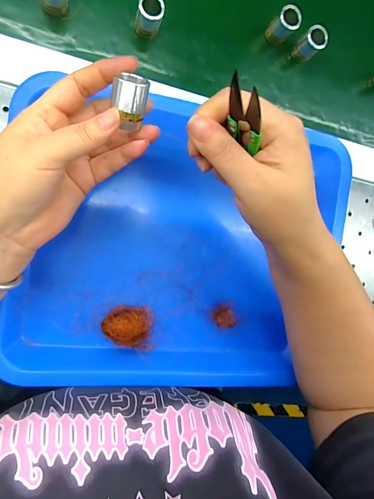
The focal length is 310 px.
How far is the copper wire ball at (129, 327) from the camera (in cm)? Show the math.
Opposite edges: (100, 326), (152, 326)
Physical size ≈ 4.8 cm
Size in pixels = 152 - 100 = 52 px
Depth = focal length · physical size / size in pixels = 310 · 4.8 / 52 = 28.6 cm
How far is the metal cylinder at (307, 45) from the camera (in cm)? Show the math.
Opposite edges: (325, 28), (297, 60)
Physical size ≈ 4.6 cm
Size in pixels = √((325 - 297)² + (60 - 28)²) = 43 px
Depth = focal length · physical size / size in pixels = 310 · 4.6 / 43 = 33.2 cm
